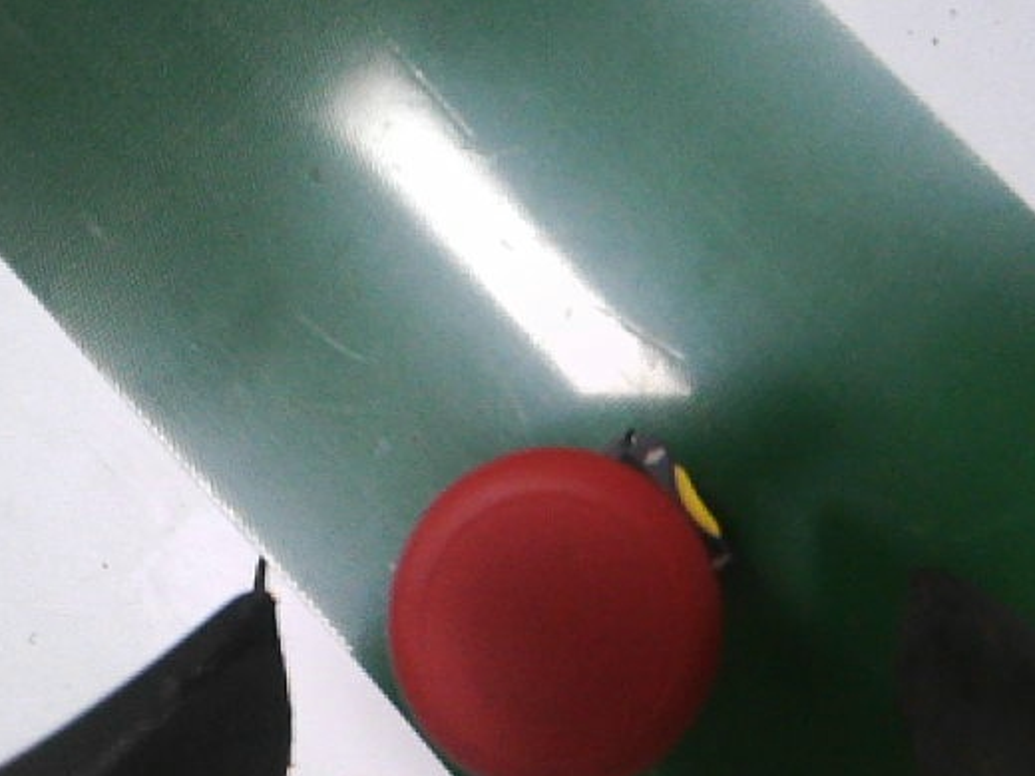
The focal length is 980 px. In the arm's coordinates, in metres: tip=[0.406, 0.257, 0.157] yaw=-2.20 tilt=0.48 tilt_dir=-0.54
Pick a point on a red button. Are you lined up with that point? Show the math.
Red button: at (556, 601)
Spot straight below the gripper: (608, 658)
Gap right in the image ~ -0.005 m
Gap up in the image ~ 0.007 m
Image right, in the arm's axes = (cos(yaw), sin(yaw)) = (cos(-2.20), sin(-2.20)) = (-0.589, -0.808)
Image up, in the arm's axes = (-sin(yaw), cos(yaw)) = (0.808, -0.589)
Move = gap right * image right + gap up * image up = -0.005 * (-0.589, -0.808) + 0.007 * (0.808, -0.589) = (0.009, 0.000) m
Goal = tip + move = (0.406, 0.257) + (0.009, 0.000) = (0.415, 0.257) m
Distance to move = sqrt(0.009**2 + 0.000**2) = 0.009 m
Lined up (within 0.02 m)? 0.009 < 0.02, so yes
